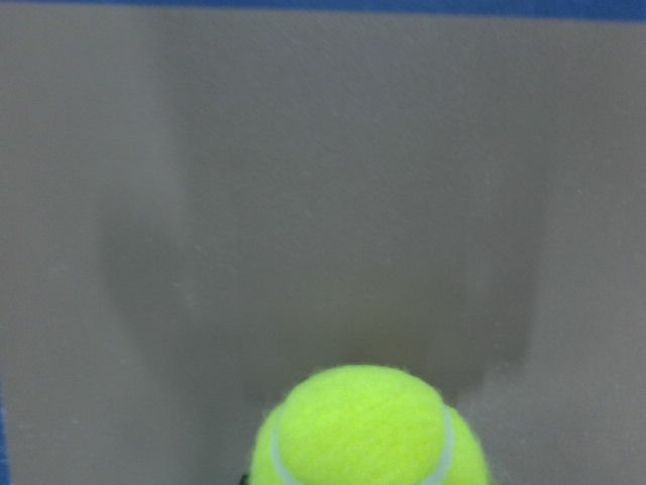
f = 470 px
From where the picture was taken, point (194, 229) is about 15.9 cm away.
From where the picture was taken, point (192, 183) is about 15.6 cm away.
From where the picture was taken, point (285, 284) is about 16.2 cm away.
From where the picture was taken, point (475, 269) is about 16.0 cm away.
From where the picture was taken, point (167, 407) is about 17.4 cm away.
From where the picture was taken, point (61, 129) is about 15.3 cm away.
